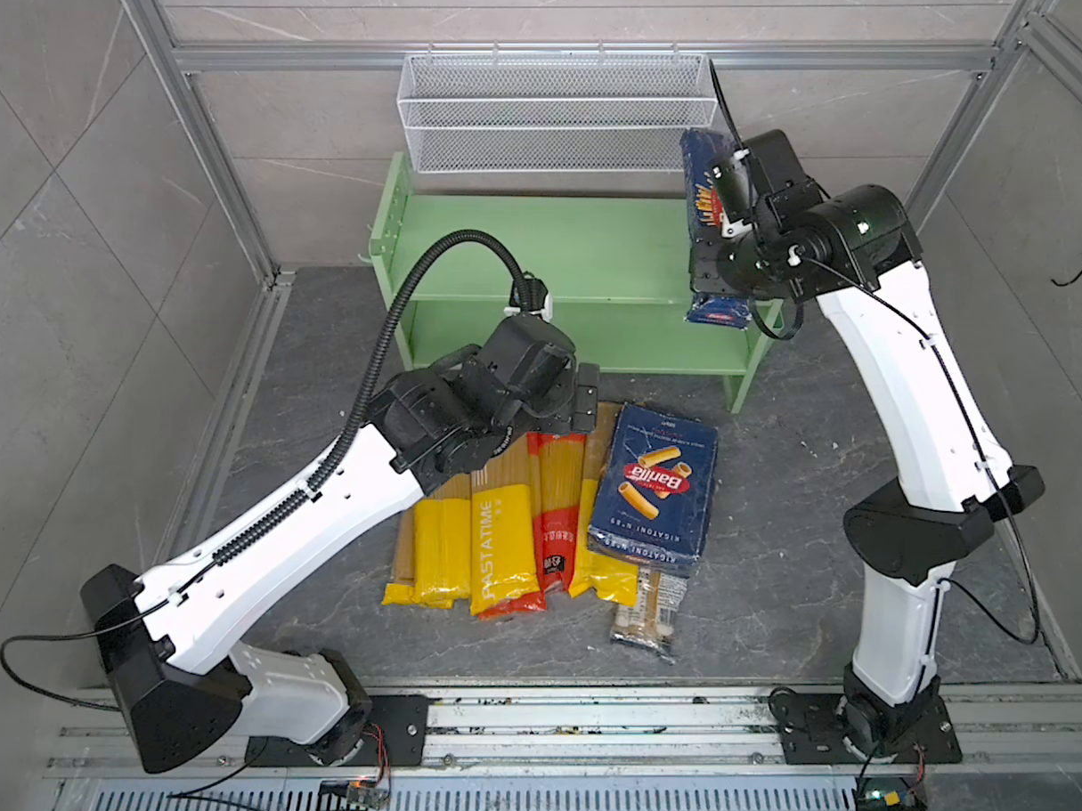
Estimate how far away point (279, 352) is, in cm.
111.0
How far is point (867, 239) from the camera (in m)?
0.46
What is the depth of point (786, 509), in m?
0.93
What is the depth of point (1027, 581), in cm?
90.4
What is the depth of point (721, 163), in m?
0.54
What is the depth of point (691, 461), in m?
0.89
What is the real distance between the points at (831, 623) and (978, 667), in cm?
17.4
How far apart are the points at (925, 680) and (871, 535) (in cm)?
22.0
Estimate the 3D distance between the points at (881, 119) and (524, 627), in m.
0.93
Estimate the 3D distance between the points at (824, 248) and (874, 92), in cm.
68.8
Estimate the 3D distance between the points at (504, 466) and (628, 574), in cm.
21.8
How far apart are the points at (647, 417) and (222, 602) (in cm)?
62.3
